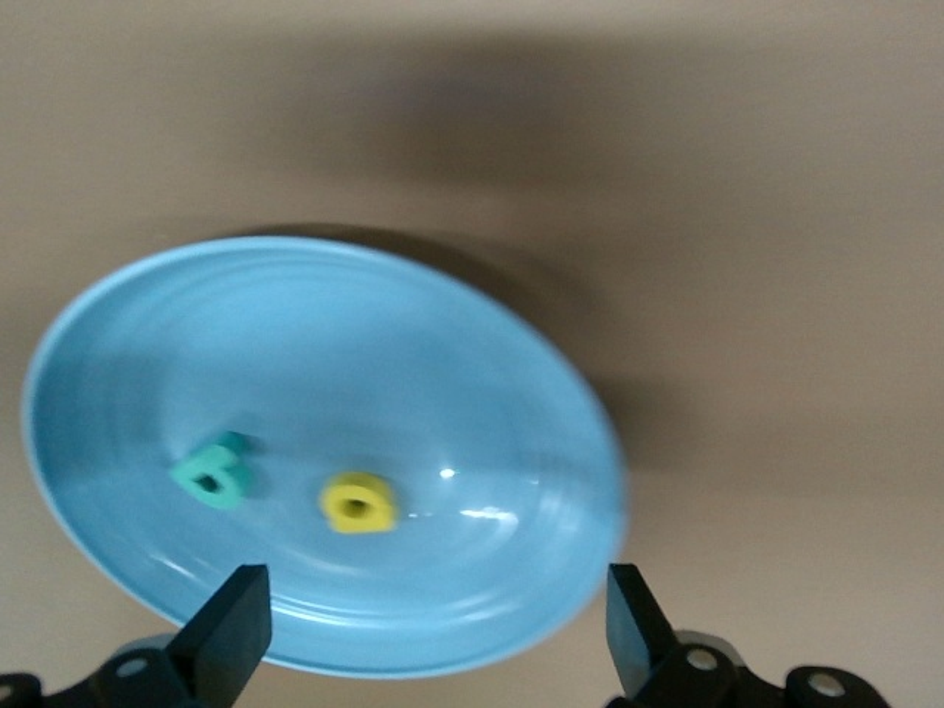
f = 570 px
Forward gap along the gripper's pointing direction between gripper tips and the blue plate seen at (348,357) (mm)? 25mm
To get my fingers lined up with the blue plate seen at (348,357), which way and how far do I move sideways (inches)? left by 1.2in
